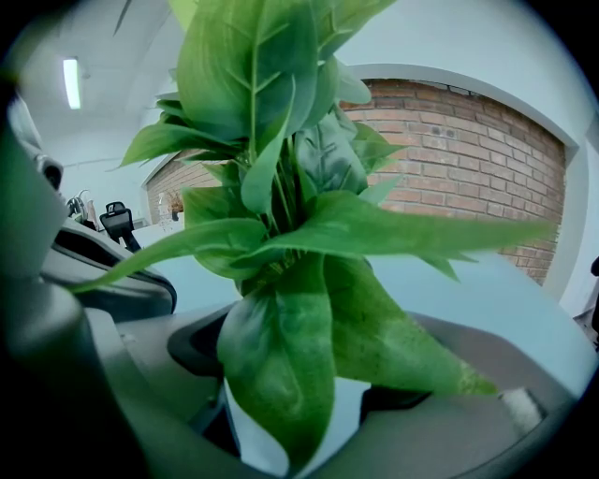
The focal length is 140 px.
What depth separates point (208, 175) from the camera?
3.007ft

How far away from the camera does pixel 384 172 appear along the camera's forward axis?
0.499 metres

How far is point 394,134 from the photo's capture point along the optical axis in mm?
431

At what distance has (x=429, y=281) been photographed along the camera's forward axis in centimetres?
20.5

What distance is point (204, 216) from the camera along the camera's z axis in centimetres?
10.1

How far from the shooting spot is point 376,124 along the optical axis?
446mm

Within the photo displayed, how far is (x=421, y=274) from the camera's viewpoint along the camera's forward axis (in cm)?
22.7

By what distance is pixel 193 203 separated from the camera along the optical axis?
10.0cm
